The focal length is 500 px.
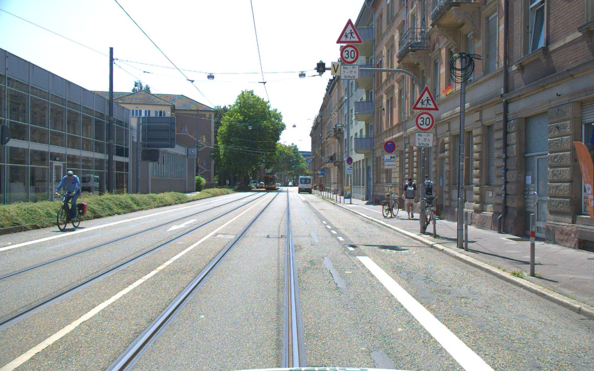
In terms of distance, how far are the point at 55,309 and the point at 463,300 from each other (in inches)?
207

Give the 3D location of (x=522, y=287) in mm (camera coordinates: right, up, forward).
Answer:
(3564, -1618, 8085)

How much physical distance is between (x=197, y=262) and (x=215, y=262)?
0.37 metres

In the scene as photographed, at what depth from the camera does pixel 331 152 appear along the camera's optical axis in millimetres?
76267

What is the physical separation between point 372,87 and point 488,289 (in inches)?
1407

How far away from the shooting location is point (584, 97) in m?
11.5

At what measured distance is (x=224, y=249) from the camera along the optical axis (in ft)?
38.5

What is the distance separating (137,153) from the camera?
141 ft

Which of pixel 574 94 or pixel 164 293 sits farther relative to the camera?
pixel 574 94

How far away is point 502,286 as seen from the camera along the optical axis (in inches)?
320

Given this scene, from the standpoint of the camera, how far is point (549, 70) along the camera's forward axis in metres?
13.0

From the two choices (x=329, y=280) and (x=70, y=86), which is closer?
(x=329, y=280)

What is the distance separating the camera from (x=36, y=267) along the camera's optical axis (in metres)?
9.04

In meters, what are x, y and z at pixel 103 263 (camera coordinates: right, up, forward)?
(-3.73, -1.45, 9.41)

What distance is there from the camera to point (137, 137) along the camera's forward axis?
43.1m

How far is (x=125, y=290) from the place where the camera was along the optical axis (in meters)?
7.14

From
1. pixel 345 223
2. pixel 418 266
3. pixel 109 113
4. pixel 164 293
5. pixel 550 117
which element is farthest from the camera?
pixel 109 113

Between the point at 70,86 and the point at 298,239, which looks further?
the point at 70,86

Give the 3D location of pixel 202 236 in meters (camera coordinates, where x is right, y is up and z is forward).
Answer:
(-2.85, -1.47, 14.33)

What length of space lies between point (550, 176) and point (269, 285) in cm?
876

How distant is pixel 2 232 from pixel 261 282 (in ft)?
32.3

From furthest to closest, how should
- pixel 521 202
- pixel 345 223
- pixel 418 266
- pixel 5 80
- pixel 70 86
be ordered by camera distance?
pixel 70 86, pixel 5 80, pixel 345 223, pixel 521 202, pixel 418 266

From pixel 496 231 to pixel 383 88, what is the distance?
21445 millimetres
